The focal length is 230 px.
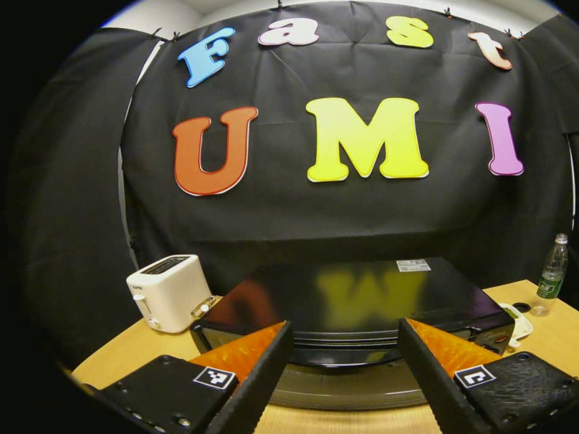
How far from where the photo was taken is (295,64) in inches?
22.32

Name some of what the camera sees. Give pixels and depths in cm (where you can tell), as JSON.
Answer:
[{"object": "clear bottle", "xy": [552, 278]}, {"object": "white toaster", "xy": [169, 292], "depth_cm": 40.6}, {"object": "dark curved handle", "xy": [343, 356], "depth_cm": 14.1}, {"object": "oven", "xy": [352, 307], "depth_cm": 20.2}]

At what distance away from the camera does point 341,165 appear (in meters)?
0.55

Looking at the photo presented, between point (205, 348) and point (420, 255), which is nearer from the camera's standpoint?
point (205, 348)

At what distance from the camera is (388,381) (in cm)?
13.2

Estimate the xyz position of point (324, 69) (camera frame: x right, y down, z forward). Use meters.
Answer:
(0.068, -0.507, 0.554)

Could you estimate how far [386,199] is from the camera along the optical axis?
526 millimetres

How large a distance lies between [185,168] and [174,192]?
0.286 ft

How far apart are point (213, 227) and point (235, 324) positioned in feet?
1.51

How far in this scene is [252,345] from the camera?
0.10 metres

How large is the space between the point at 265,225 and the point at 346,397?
1.577 feet

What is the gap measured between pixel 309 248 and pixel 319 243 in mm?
30

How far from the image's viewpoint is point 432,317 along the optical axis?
15.2 cm

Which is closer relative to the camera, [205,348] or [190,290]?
[205,348]

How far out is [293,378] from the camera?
0.16 m

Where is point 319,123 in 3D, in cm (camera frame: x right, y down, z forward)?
(6.6, -28.4, 56.2)

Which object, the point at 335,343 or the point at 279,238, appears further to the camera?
the point at 279,238

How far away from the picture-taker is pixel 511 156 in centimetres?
42.1
